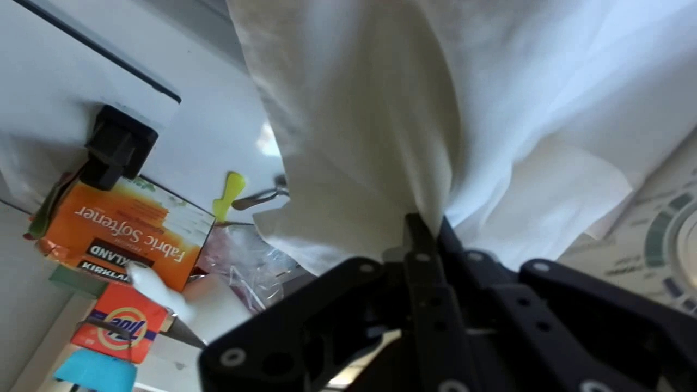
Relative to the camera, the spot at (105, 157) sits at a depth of 429 millimeters.
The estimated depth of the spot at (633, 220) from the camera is 252 millimeters.
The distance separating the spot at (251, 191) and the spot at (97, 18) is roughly 256 millimeters.
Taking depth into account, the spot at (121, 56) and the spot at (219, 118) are 101 millimeters apart.
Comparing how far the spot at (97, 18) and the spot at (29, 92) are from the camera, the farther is the spot at (29, 92).
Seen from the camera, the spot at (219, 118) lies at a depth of 416 millimeters.
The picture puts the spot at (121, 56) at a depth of 372 millimeters.
